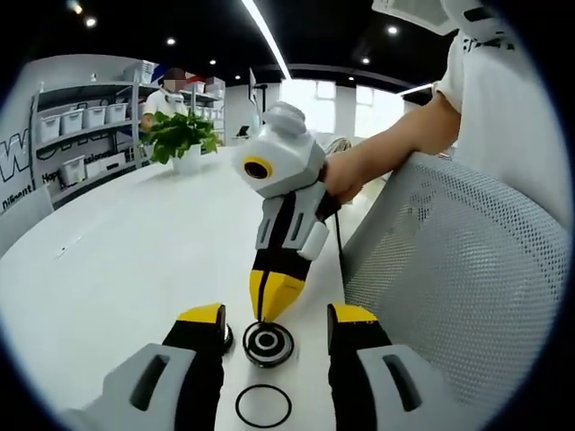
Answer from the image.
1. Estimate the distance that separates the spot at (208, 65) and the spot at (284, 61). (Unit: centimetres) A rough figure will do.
192 centimetres
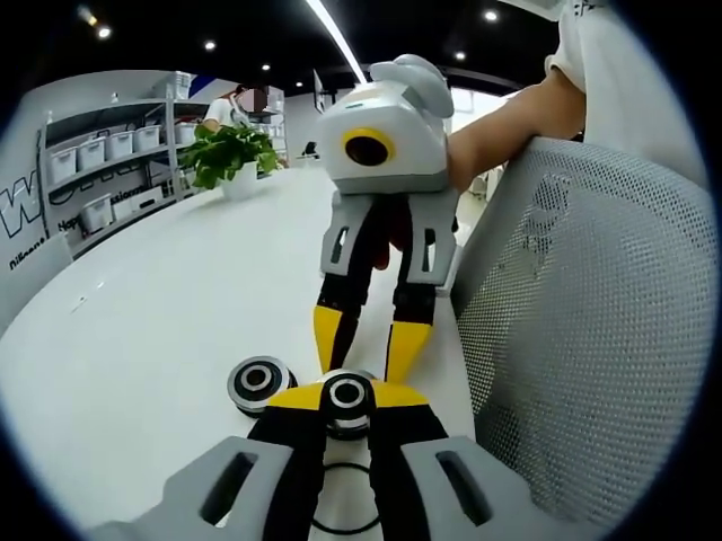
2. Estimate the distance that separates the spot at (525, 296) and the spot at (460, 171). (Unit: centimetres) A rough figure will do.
12 centimetres
